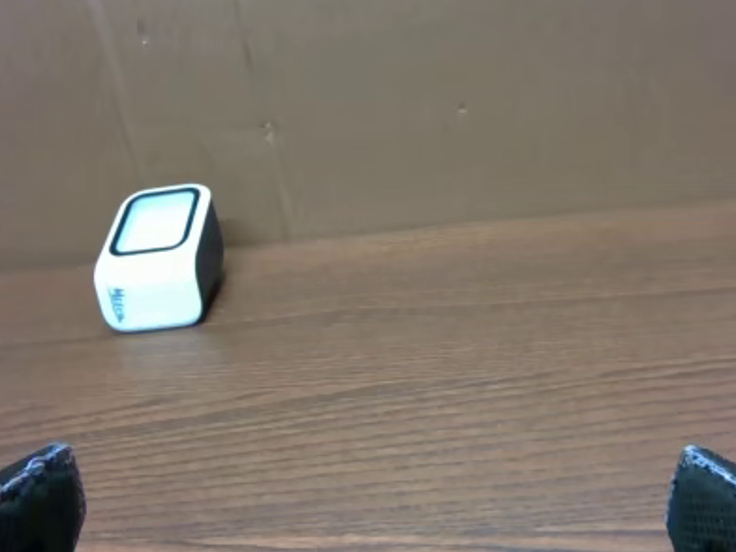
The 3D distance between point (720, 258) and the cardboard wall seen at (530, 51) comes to 0.242 m.
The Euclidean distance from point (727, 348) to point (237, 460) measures 0.320 m.
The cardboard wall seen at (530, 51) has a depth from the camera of 0.548 m.
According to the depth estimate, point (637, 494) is 0.306 m from the camera.
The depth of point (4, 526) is 0.078 m.
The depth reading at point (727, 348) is 0.394 m.
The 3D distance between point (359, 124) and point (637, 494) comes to 0.416 m.
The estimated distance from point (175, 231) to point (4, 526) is 0.477 m.
